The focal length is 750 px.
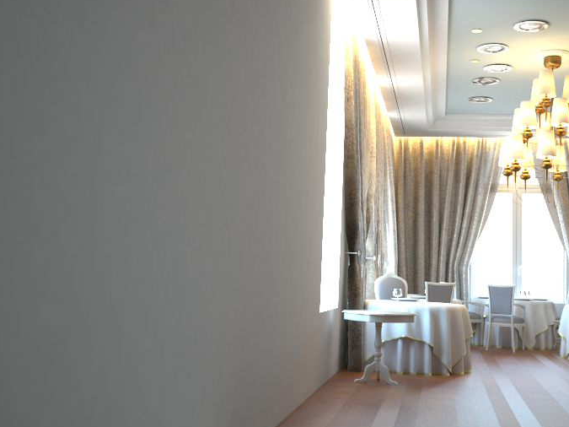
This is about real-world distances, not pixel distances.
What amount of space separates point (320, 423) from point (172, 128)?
3319 millimetres

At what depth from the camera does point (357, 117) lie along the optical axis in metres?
9.18

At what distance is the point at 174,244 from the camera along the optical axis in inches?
136

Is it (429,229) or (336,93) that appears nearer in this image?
(336,93)

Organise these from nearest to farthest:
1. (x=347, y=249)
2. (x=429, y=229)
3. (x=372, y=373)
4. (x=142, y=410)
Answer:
(x=142, y=410) < (x=372, y=373) < (x=347, y=249) < (x=429, y=229)

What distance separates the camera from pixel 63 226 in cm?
246

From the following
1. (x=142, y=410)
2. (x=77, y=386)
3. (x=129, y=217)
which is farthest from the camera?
(x=142, y=410)

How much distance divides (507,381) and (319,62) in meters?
4.40

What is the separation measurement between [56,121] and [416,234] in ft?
43.3

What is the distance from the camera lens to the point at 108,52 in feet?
8.94

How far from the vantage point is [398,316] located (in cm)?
805

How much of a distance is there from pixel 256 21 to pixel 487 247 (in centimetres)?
1790

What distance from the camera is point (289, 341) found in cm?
615

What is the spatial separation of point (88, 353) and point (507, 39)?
8.33 meters

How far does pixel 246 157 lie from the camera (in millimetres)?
4657

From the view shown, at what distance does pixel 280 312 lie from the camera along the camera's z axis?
5766 millimetres

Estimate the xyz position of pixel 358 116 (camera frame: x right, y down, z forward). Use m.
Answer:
(0.92, -1.21, 9.18)

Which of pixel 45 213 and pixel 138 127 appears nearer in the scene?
pixel 45 213

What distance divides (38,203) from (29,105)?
296 millimetres

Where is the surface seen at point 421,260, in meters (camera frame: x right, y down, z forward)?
(2.75, 0.94, 15.00)

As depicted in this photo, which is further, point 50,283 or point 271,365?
point 271,365

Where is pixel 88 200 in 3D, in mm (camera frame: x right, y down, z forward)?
(-676, -46, 2615)

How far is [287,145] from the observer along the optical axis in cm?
584
